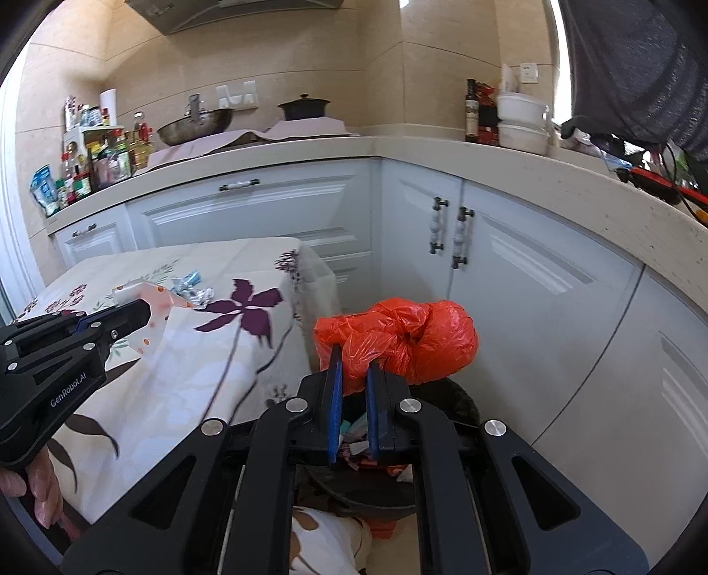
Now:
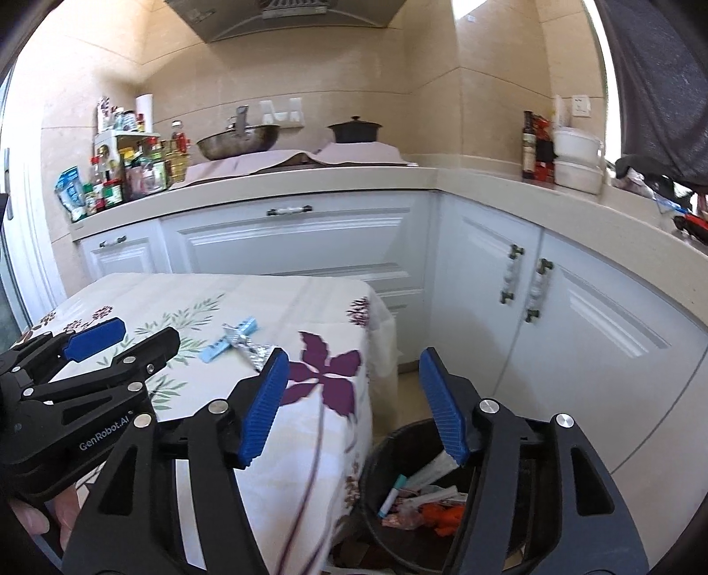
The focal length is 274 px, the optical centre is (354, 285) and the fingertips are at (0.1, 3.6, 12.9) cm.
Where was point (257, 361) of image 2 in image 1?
[195, 301]
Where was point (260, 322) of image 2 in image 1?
[204, 275]
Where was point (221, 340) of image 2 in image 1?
[171, 291]
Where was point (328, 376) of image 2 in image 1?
[248, 307]
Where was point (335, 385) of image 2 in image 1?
[253, 314]
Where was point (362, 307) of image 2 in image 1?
[289, 257]
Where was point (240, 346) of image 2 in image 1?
[184, 292]
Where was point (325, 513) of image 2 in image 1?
[227, 406]
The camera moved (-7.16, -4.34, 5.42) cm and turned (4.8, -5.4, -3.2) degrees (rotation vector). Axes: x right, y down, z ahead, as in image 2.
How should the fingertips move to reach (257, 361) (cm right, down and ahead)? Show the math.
Match in image 1: (195, 301)
Lens distortion: too large to triangulate
Estimated depth ≈ 26.9 cm
Right of the camera ≈ -10.3 cm
Down from the camera ≈ 8.0 cm
Offset = (right, down, depth) − fingertips = (-10.3, 8.0, 26.9) − (0.1, 3.6, 12.9) = (-10.4, 4.4, 14.0) cm
If I closed now, would that point be between the fingertips? no
